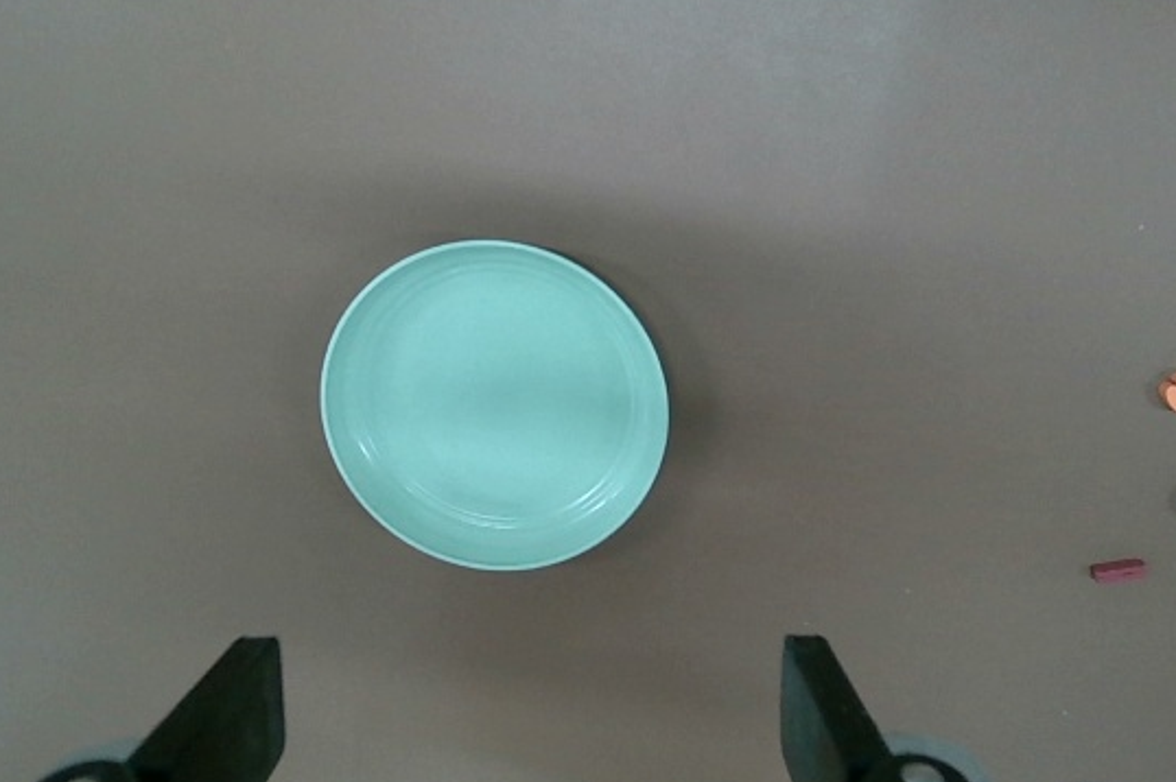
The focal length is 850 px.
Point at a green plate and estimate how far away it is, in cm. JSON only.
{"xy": [497, 400], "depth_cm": 49.1}
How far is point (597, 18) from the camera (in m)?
0.439
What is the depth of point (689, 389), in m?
0.488
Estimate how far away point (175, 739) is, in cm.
11.5
